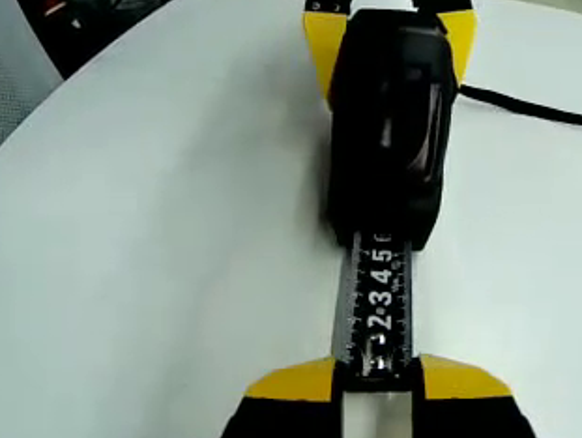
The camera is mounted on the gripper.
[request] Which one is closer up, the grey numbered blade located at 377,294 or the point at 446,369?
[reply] point at 446,369
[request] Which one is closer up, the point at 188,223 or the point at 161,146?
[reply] point at 188,223
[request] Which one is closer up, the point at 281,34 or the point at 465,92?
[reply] point at 465,92
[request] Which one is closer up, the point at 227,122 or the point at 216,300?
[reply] point at 216,300
